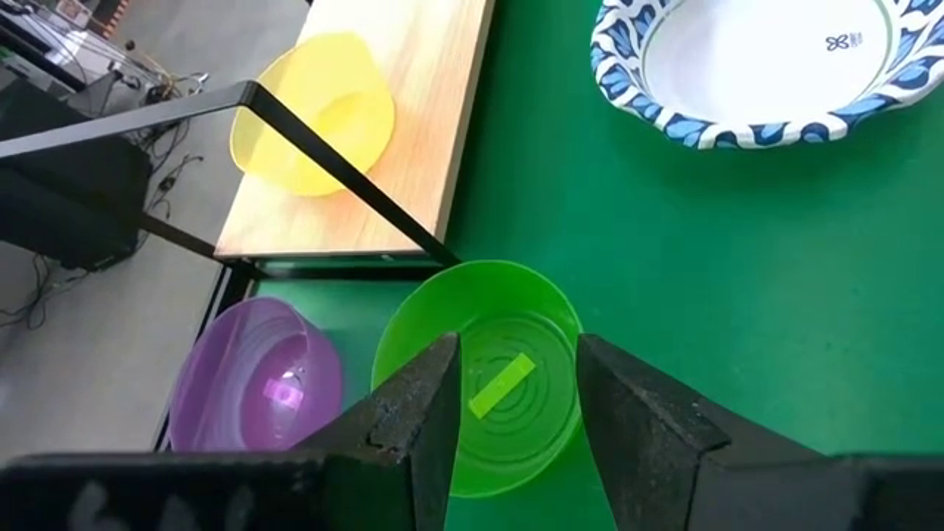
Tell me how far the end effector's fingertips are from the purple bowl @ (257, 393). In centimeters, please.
30.1 centimeters
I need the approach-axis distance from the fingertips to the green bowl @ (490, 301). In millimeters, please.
166 millimeters
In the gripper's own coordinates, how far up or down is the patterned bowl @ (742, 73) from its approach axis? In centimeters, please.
up 7.0 centimeters
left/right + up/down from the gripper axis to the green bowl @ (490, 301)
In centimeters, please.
left 0.2 centimeters, down 6.0 centimeters
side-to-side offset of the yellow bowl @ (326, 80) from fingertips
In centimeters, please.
left 12.5 centimeters
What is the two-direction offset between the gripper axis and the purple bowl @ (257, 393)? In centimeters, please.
left 17.1 centimeters, down 14.8 centimeters
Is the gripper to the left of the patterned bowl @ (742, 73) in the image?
yes
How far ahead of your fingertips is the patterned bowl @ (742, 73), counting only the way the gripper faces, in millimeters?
212 millimeters
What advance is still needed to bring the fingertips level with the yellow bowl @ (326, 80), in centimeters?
29.4 centimeters
